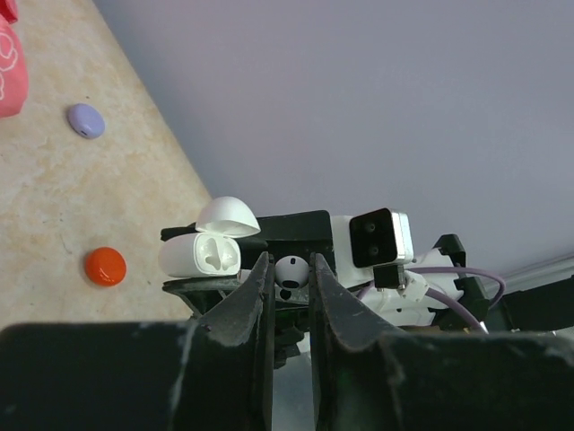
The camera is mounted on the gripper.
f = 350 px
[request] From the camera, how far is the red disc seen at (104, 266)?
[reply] 413 millimetres.
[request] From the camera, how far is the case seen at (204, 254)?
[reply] 169 millimetres.
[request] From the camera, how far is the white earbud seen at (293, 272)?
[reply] 144 millimetres.
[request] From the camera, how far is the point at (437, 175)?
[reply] 704 millimetres.
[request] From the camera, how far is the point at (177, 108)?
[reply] 732 millimetres.
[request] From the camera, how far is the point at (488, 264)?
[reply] 761 millimetres.
